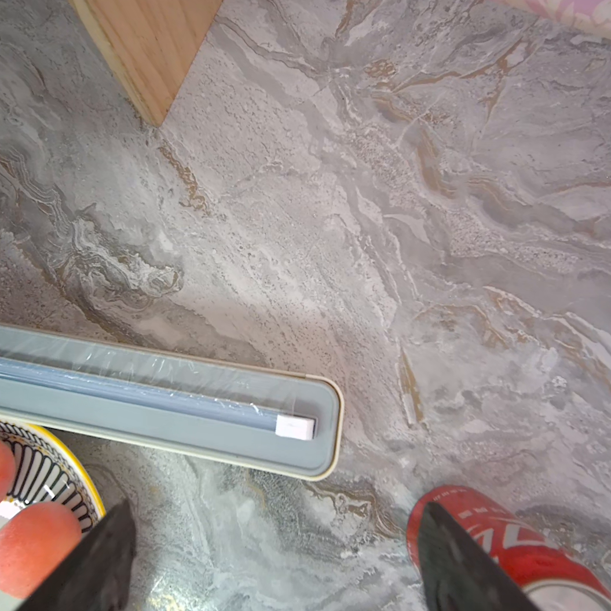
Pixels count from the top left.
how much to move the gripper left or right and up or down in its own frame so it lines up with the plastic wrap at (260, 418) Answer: left: 0.7 cm / down: 6.4 cm
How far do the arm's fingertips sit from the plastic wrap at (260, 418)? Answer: 12.4 cm
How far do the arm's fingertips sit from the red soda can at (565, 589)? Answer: 13.7 cm
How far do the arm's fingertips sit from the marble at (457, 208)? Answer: 27.3 cm
